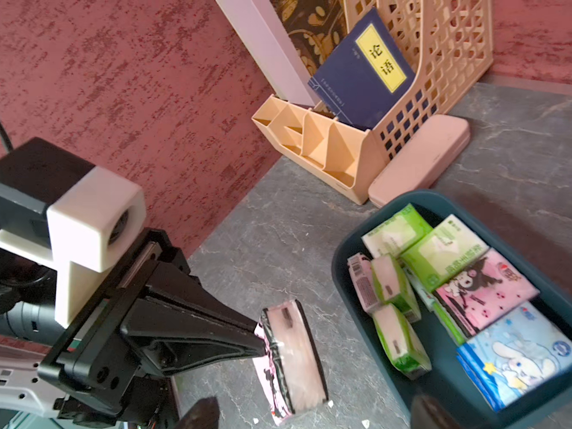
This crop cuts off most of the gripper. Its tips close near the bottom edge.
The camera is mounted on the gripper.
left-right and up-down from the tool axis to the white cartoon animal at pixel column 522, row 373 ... Right by 6.6 inches, down by 3.8 inches
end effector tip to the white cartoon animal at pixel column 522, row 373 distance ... 8.6 inches
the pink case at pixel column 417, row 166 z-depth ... 16.6 inches
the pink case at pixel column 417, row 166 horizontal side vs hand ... Right
